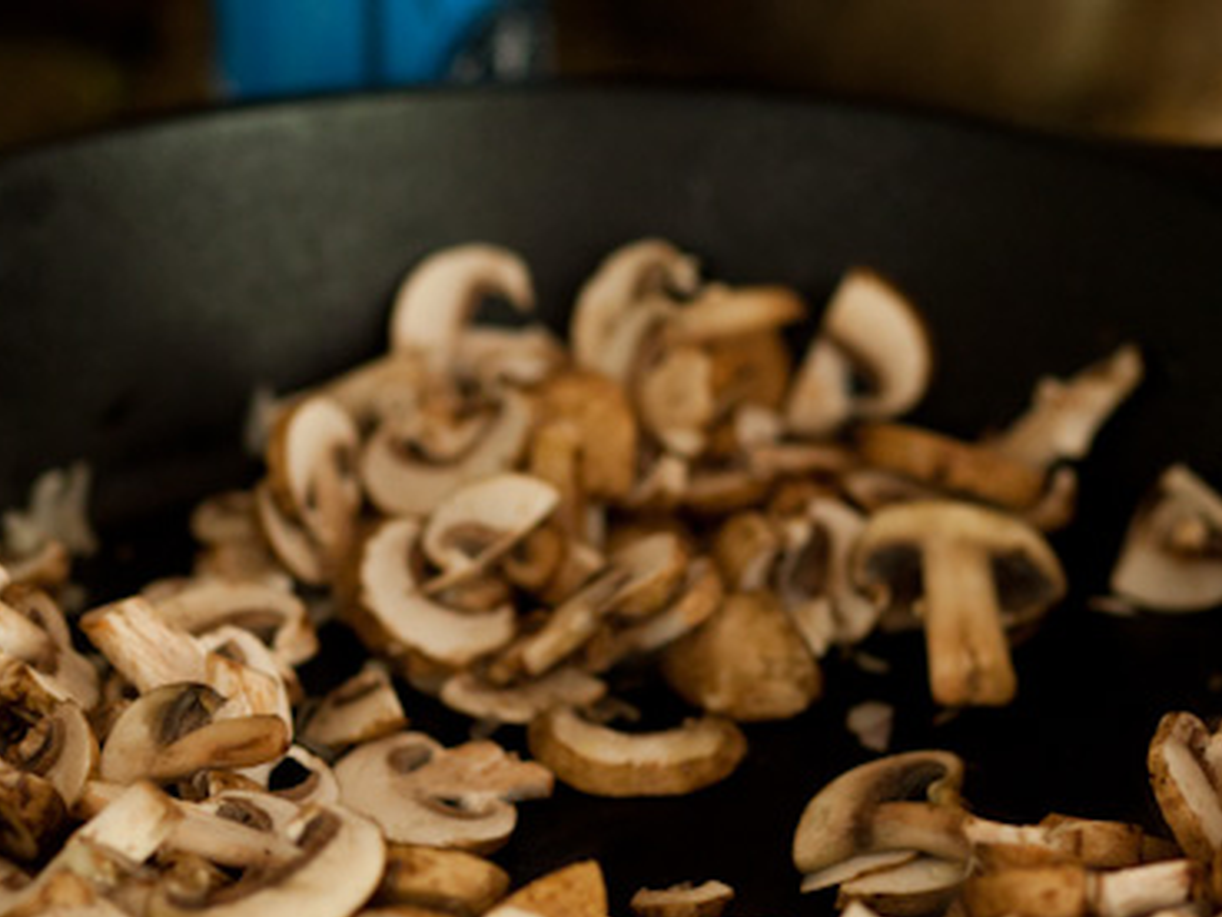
What depth does the camera see the mushroom stem at [964, 626] at? A rough figure will do.
48cm
What depth does the camera see the white mushroom slice at [277, 895] at? A rough figure will do.
41cm
What depth does the camera see the point at [1070, 423] at? A rough figure will do.
51cm
What depth does the camera see the point at [944, 277] at? A rough figure will do.
52cm
